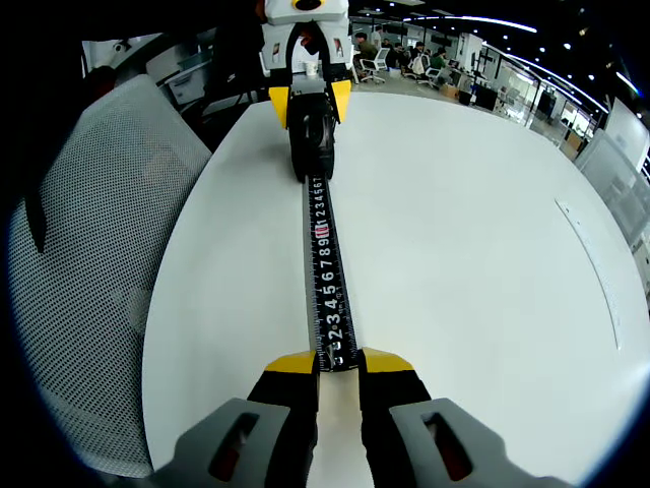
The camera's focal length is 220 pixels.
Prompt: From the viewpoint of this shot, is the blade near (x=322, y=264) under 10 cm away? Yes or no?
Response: no

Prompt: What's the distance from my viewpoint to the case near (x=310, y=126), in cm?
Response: 18.3 cm

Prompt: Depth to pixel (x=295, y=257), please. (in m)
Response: 0.169 m

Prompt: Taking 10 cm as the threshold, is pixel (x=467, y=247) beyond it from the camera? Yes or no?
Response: yes

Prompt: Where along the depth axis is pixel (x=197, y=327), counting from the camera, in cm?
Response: 13.4 cm

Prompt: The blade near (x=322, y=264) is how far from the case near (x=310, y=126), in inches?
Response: 5.3 in

